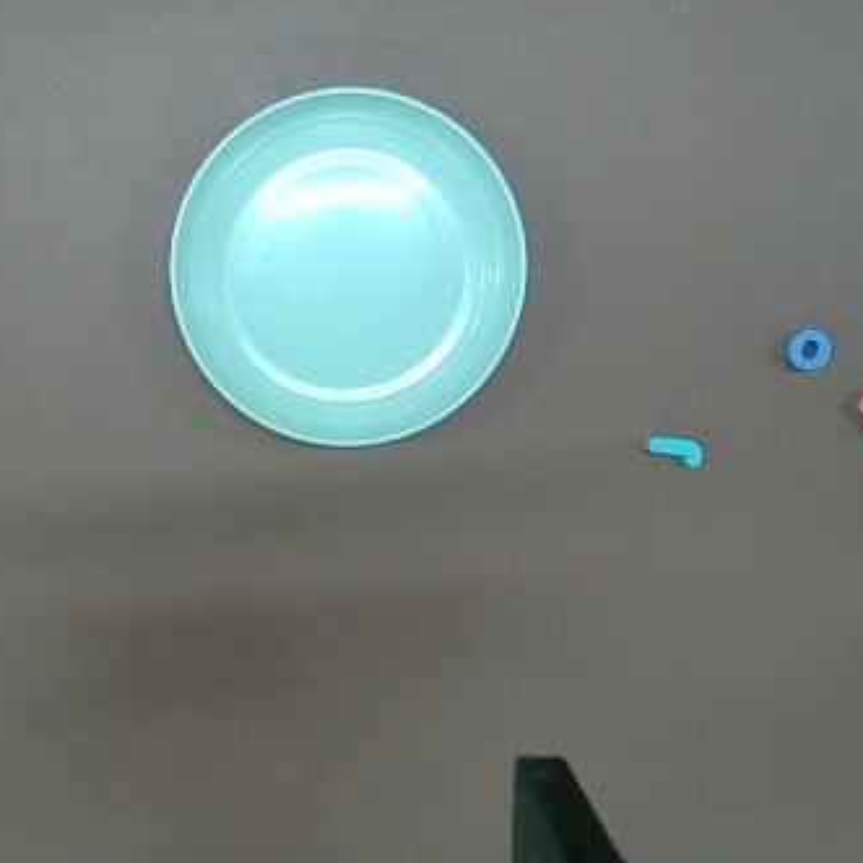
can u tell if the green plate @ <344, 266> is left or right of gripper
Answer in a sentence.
The green plate @ <344, 266> lies to the gripper's right.
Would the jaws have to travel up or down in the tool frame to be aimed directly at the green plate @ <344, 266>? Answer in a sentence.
For pointing at the green plate @ <344, 266>, the required vertical shift in the gripper's own frame is up.
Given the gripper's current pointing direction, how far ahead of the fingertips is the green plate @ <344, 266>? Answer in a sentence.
The approach-axis offset between the TCP and the green plate @ <344, 266> is 42.2 cm.
